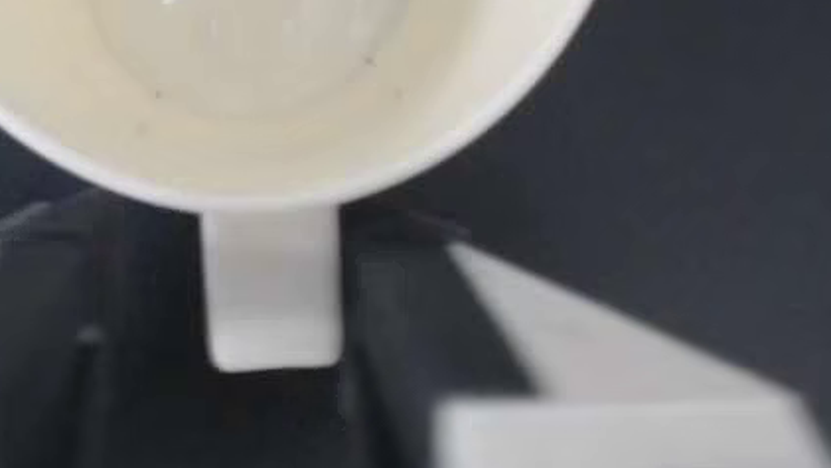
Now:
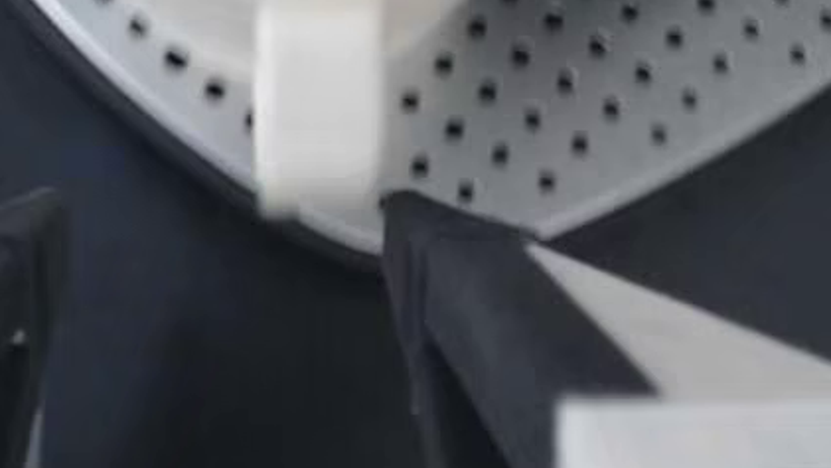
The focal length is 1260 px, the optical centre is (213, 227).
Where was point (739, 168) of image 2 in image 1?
out of view
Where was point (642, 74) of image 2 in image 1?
out of view
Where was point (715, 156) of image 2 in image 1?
out of view
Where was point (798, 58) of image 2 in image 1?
out of view
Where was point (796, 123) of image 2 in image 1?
out of view
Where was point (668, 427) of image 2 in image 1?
on the gripper
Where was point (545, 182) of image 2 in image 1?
out of view
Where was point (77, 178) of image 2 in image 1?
out of view
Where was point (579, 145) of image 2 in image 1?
out of view
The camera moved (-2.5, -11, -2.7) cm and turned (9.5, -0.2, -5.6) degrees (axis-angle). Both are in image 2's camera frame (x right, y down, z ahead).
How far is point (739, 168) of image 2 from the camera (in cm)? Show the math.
In image 1: out of view, so can't triangulate
Depth by eye ≈ 25.6 cm
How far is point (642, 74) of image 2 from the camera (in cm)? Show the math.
In image 1: out of view, so can't triangulate
Depth by eye ≈ 22.7 cm
